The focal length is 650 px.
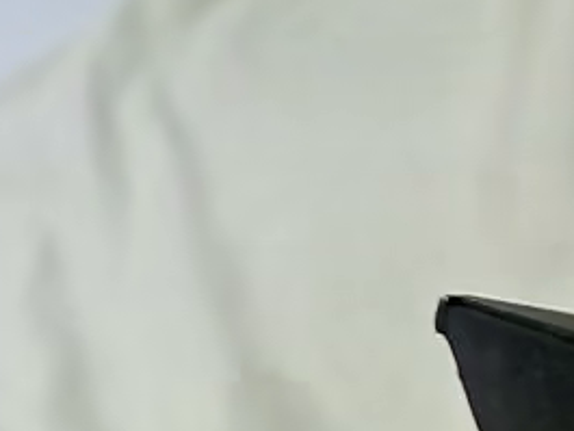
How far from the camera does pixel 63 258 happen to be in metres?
0.272

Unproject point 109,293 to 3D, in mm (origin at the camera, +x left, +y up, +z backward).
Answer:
(70, -30, -251)

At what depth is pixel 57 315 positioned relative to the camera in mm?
252

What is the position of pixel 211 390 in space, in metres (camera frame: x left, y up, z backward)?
(0.024, -0.058, -0.210)

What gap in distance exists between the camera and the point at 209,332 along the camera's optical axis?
226mm

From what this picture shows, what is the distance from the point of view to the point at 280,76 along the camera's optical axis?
11.54 inches

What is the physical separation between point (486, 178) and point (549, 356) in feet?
0.513

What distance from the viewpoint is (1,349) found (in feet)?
0.815

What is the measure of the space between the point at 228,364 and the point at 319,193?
0.241 feet

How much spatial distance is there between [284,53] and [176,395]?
160mm

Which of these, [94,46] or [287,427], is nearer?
[287,427]

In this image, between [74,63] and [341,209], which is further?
[74,63]

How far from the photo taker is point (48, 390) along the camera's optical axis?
0.229 metres

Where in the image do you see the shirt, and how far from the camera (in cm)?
[343, 254], 23.1 cm

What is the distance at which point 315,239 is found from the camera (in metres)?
0.238

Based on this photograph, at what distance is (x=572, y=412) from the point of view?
0.073m

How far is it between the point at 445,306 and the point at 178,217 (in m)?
0.179
